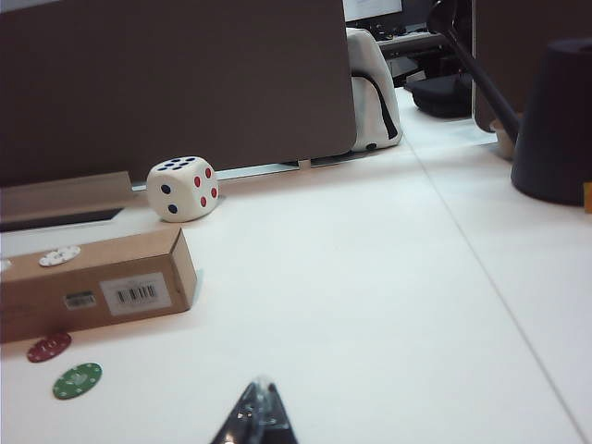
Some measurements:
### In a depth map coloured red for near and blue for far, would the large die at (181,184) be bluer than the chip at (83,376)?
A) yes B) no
A)

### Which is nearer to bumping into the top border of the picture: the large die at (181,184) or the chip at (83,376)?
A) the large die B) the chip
A)

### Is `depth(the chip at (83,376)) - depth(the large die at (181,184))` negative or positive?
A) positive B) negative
B)

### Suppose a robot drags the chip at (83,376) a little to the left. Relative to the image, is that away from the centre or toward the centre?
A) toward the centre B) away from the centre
B)

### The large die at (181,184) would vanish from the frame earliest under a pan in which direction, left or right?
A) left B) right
B)

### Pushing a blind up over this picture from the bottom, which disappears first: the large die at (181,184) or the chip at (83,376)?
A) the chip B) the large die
A)

